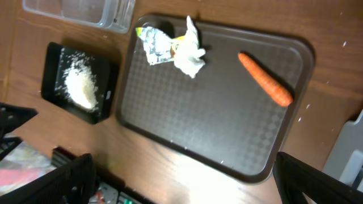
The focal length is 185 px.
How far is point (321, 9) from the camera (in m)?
0.327
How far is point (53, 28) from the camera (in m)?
0.621
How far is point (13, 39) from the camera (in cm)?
72.1
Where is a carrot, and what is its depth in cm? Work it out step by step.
Pixel: (265, 86)
Opposite edges: (238, 53), (289, 104)
Span in the image = sqrt((289 - 238)**2 + (104 - 53)**2) = 72 px
Real span ~ 13.6 cm
Distance = focal length * real span / span in the image = 185 * 13.6 / 72 = 34.9 cm
